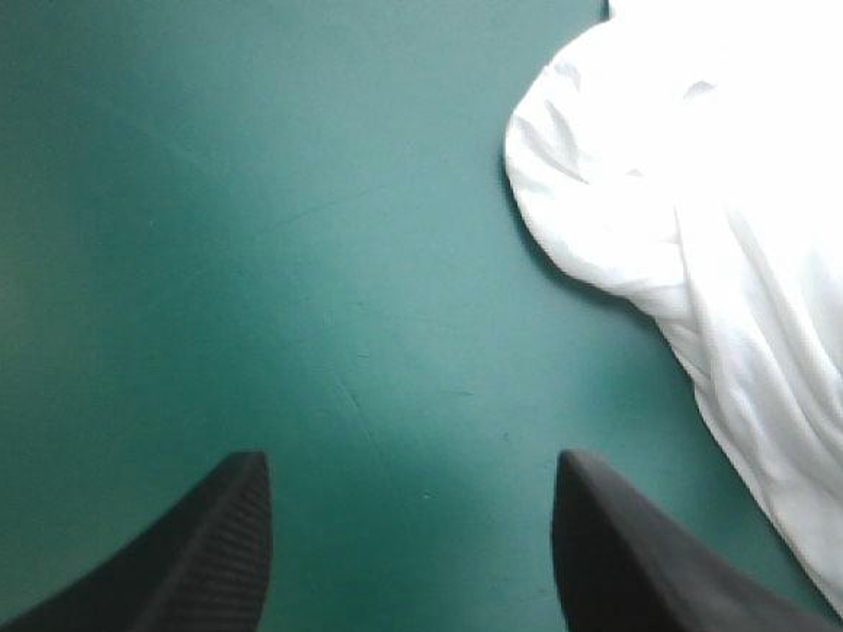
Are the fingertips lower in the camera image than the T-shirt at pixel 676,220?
Yes.
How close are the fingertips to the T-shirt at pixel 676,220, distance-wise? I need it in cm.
Around 23.3 centimetres to the T-shirt at pixel 676,220.
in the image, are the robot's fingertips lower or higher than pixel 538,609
The robot's fingertips are higher in the image.
